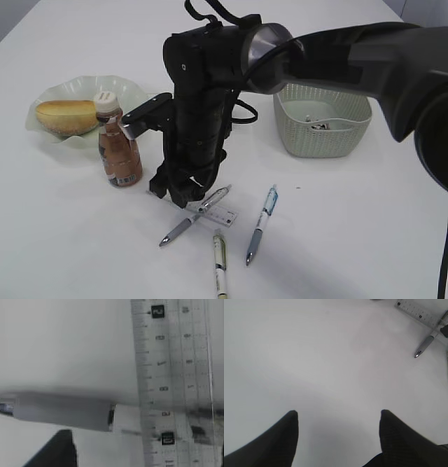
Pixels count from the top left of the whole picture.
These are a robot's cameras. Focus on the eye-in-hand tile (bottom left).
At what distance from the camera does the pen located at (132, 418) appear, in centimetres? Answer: 16.1cm
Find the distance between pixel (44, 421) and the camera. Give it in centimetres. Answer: 16.6cm
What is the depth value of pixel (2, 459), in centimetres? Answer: 18.1cm
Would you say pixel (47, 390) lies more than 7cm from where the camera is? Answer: Yes
